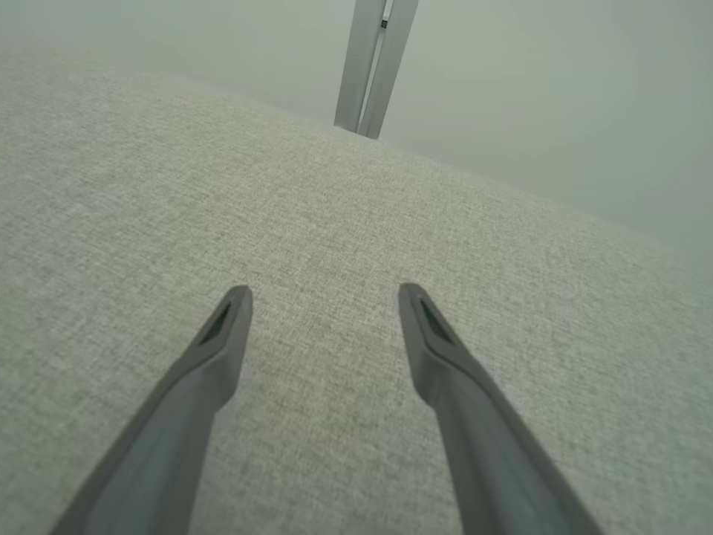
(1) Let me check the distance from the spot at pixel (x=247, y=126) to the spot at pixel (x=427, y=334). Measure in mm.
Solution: 188 mm.
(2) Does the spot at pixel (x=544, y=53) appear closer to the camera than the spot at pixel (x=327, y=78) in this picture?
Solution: Yep.
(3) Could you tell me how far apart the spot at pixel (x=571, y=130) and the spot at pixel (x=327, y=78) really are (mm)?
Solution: 336 mm.
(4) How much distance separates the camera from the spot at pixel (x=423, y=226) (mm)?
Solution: 186 mm.
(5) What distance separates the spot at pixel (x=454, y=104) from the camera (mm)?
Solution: 514 mm.
